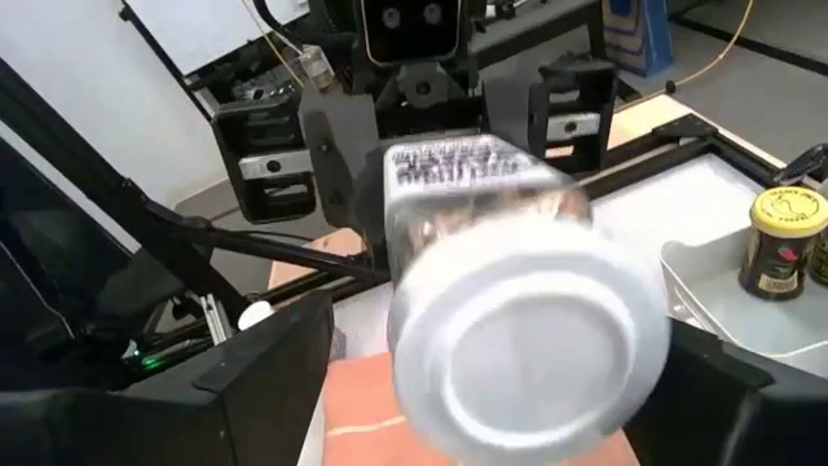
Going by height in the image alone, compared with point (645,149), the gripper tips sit lower.
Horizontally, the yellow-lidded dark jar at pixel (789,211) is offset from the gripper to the right.
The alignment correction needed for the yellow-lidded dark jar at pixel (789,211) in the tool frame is 0.292 metres right and 0.047 metres down.
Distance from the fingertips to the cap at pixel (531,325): 0.046 metres.
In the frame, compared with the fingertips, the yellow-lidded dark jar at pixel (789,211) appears higher.
